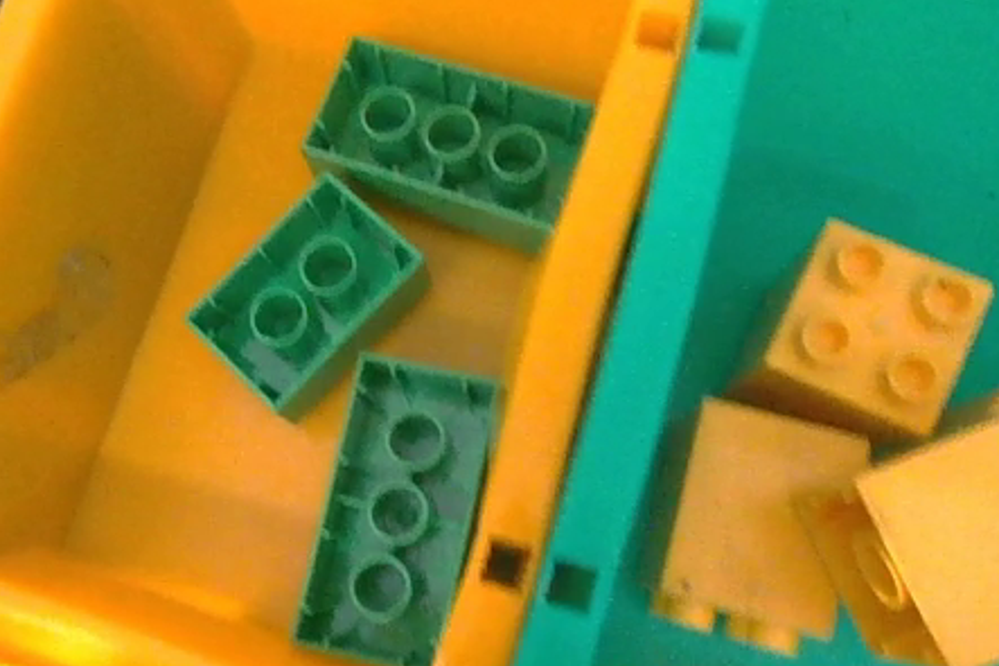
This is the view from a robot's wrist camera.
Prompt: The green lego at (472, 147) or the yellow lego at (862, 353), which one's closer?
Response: yellow lego

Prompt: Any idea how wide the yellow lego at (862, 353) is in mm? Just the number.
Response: 33

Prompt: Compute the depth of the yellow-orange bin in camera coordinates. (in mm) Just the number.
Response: 219

